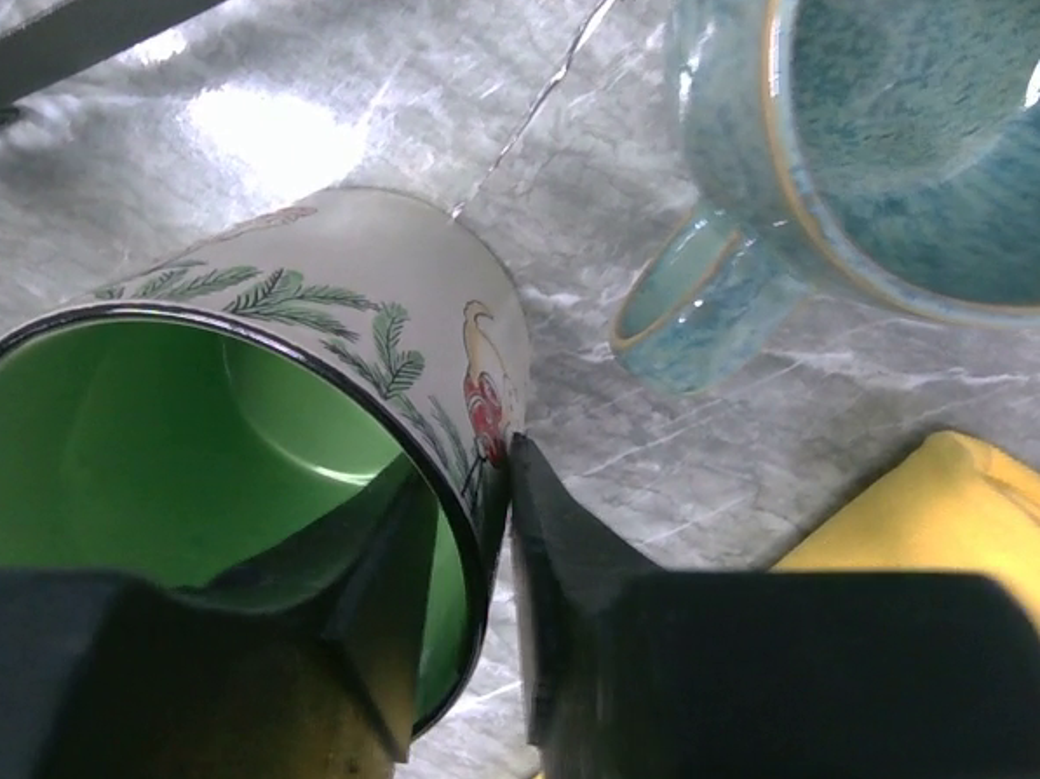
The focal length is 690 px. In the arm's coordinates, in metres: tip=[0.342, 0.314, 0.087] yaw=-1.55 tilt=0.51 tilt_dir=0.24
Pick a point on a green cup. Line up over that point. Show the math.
Green cup: pixel (162, 427)
Spot straight below the gripper: (508, 342)
Error right in the picture ≈ -0.073 m
Error up in the picture ≈ 0.000 m
Picture right, in the arm's axes = (cos(yaw), sin(yaw)) = (cos(-1.55), sin(-1.55)) = (0.021, -1.000)
Picture up, in the arm's axes = (-sin(yaw), cos(yaw)) = (1.000, 0.021)
Move = error right * picture right + error up * picture up = -0.073 * (0.021, -1.000) + 0.000 * (1.000, 0.021) = (-0.002, 0.073) m
Target = tip + move = (0.342, 0.314) + (-0.002, 0.073) = (0.340, 0.387) m
Length of the move = sqrt((-0.002)^2 + 0.073^2) = 0.073 m
Already lined up (within 0.02 m)? 0.073 >= 0.02, so no
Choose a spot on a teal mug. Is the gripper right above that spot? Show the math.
Teal mug: pixel (856, 91)
Spot straight below the gripper: (508, 342)
Error right in the picture ≈ 0.088 m
Error up in the picture ≈ 0.073 m
Picture right, in the arm's axes = (cos(yaw), sin(yaw)) = (cos(-1.55), sin(-1.55)) = (0.021, -1.000)
Picture up, in the arm's axes = (-sin(yaw), cos(yaw)) = (1.000, 0.021)
Move = error right * picture right + error up * picture up = 0.088 * (0.021, -1.000) + 0.073 * (1.000, 0.021) = (0.075, -0.086) m
Target = tip + move = (0.342, 0.314) + (0.075, -0.086) = (0.417, 0.228) m
Length of the move = sqrt(0.075^2 + (-0.086)^2) = 0.114 m
Lined up (within 0.02 m)? 0.114 >= 0.02, so no
